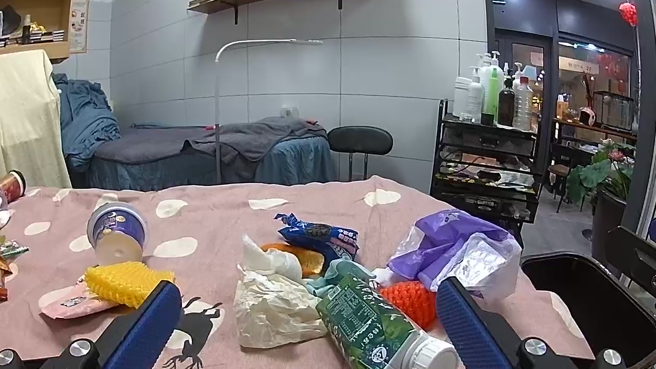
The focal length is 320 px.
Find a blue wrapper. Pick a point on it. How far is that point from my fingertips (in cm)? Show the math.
Where the fingertips would meet: at (309, 274), depth ≈ 13.1 cm
Blue wrapper: at (332, 242), depth ≈ 36.8 cm
Forward = object depth − fingertip depth = 36.8 − 13.1 = 23.7 cm
Right of the fingertips ≈ 2.7 cm
Down from the fingertips ≈ 2.5 cm
Straight-line distance = √(forward² + right² + down²) = √(23.7² + 2.7² + 2.5²) = 24.0 cm
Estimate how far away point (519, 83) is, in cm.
82.3
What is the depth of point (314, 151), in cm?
133.9
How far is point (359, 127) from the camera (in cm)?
147.7
